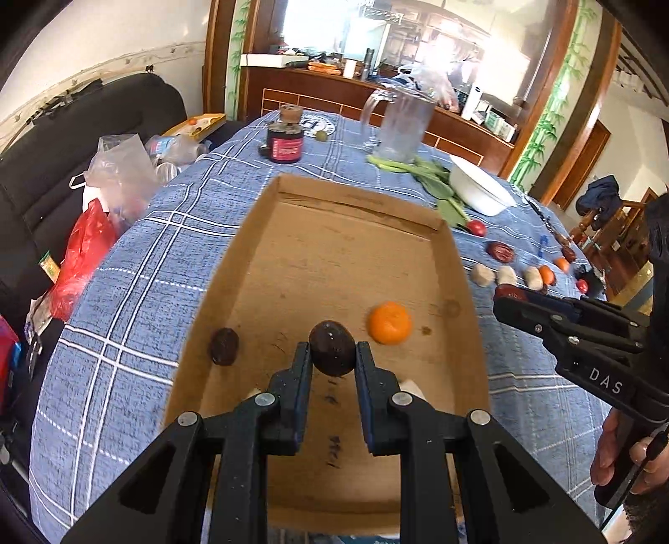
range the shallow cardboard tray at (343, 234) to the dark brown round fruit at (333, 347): 0.18 m
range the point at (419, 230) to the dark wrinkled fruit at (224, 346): 0.25 m
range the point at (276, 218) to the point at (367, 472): 0.25 m
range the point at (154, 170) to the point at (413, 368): 0.78 m
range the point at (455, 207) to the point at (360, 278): 0.25 m
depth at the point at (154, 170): 0.55 m
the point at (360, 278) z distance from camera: 0.24 m
